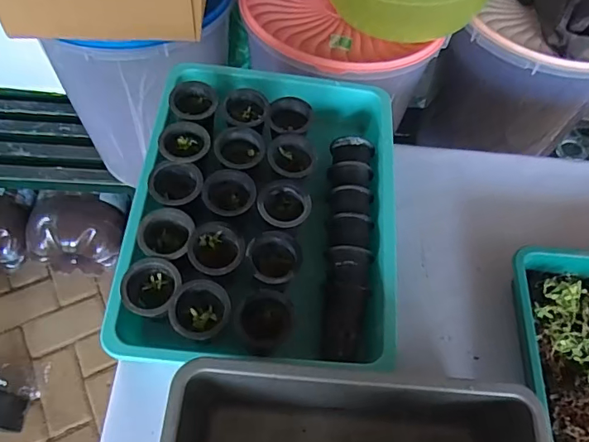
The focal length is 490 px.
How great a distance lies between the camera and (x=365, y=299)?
475mm

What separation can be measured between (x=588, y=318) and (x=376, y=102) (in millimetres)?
331

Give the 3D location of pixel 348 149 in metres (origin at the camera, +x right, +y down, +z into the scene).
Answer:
(0.061, -0.081, 0.553)

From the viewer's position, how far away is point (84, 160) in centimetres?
106.6

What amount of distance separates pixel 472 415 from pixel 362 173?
266mm

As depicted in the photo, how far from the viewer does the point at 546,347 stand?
1.596 ft

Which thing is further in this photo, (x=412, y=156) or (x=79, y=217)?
(x=79, y=217)

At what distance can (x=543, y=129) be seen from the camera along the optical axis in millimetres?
948

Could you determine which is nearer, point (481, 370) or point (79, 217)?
point (481, 370)

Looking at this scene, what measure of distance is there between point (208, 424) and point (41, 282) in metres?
1.147

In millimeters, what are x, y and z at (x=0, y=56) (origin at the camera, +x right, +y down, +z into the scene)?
(-828, -463, 1393)

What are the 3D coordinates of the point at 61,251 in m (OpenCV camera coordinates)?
(-0.566, 0.073, 1.202)

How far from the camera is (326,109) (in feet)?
2.017

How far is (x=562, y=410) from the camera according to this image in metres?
0.461

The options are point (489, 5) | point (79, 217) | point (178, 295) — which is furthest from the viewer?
point (79, 217)

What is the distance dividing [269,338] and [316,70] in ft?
1.446

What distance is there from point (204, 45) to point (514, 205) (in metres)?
0.512

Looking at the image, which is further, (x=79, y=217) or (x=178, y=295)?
(x=79, y=217)

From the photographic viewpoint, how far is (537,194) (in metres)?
0.599

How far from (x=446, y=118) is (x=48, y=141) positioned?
0.874 metres

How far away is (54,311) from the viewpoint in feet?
4.277

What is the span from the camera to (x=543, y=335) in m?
0.490

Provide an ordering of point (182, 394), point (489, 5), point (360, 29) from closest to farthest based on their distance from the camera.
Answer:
point (182, 394) → point (360, 29) → point (489, 5)
